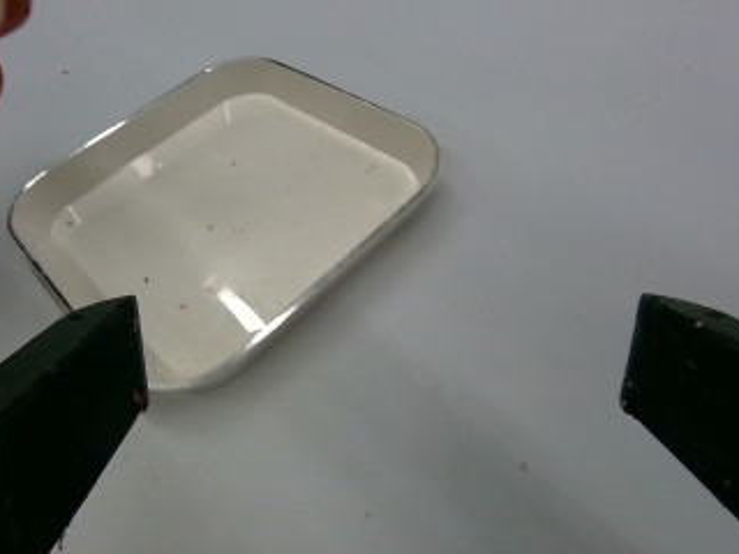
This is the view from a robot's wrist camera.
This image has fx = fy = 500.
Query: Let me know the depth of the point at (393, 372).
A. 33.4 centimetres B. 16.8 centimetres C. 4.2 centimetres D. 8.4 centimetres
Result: B.
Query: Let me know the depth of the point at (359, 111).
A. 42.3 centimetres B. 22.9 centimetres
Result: B.
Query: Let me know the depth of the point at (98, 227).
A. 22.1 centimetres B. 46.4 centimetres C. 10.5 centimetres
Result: A.
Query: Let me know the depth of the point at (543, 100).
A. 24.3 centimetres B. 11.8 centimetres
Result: A.
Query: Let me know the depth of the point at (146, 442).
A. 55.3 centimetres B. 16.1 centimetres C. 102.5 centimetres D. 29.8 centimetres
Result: B.
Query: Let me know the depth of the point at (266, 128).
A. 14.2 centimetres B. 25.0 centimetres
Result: B.
